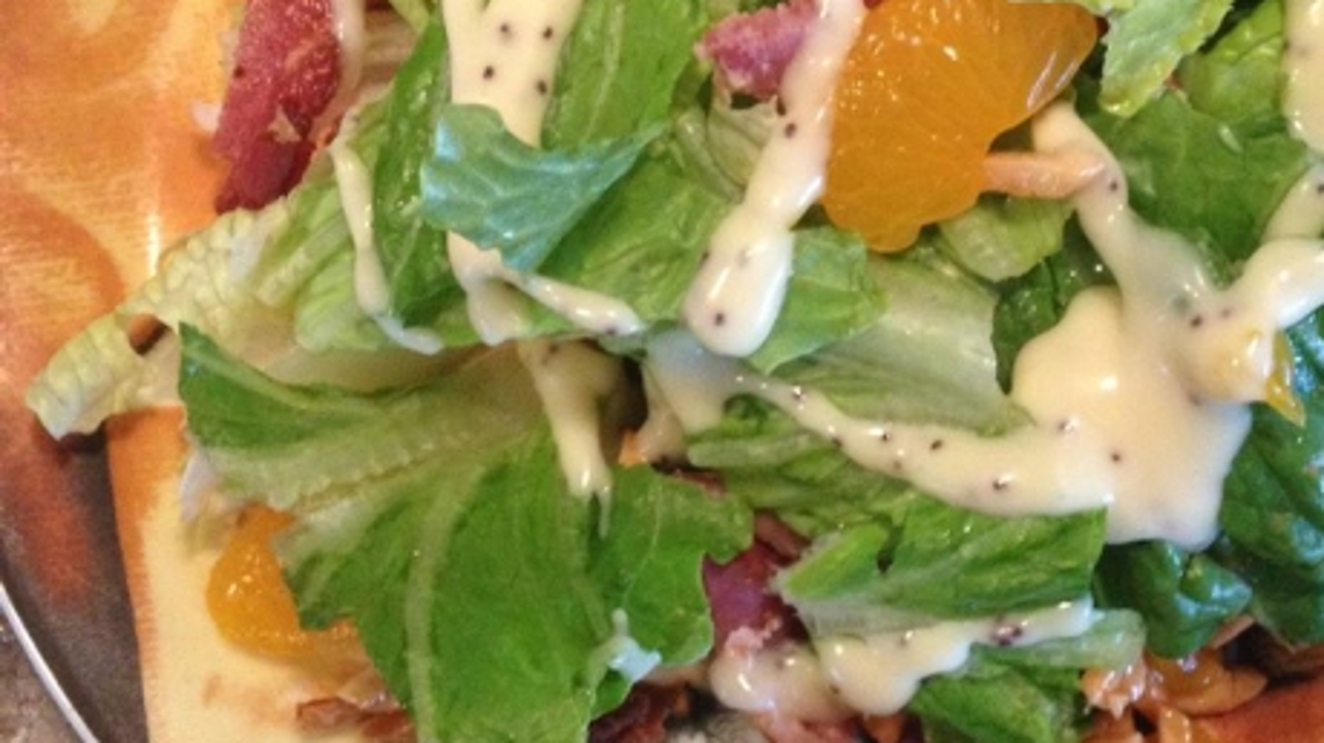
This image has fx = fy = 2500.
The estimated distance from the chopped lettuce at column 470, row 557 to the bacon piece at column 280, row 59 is 6.3 cm.
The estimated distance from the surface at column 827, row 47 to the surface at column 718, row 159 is 1.9 cm.
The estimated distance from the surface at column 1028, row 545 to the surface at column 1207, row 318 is 3.1 cm.
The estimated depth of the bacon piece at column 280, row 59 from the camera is 29.1 cm.
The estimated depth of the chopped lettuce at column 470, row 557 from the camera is 27.8 cm.
